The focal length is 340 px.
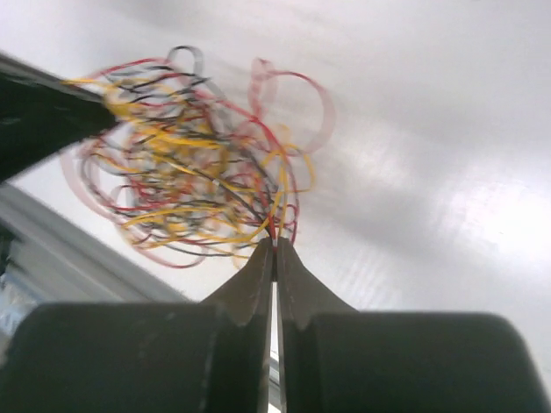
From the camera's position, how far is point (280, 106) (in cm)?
24.1

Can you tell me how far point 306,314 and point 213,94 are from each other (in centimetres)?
22.2

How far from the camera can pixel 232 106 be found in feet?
0.83

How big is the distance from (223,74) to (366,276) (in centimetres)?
17.7

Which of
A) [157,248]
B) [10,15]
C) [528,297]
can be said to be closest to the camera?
[528,297]

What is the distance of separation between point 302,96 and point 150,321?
220mm

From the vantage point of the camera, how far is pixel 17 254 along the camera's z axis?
14.54 inches

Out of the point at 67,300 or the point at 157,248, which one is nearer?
the point at 157,248

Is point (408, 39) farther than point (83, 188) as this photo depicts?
No

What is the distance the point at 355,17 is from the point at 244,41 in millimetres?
79

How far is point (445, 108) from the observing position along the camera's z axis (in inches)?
7.92

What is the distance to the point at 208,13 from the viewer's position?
0.837ft

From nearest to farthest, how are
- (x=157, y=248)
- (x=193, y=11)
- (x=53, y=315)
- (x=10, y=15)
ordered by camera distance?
(x=53, y=315) < (x=193, y=11) < (x=157, y=248) < (x=10, y=15)

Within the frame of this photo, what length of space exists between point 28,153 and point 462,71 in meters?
0.23

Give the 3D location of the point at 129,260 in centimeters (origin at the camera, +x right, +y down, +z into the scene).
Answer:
(-13.1, 4.9, 30.9)

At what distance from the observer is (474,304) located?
0.673 feet

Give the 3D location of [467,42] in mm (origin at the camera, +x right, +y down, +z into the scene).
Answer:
(109, -93, 194)

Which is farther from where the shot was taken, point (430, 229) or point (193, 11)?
point (193, 11)

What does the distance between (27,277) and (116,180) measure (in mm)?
169

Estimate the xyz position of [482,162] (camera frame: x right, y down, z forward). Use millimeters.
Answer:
(120, -25, 196)

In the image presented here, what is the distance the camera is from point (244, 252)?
260 millimetres

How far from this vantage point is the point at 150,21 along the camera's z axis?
27.5cm

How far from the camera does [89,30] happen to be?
29.9cm
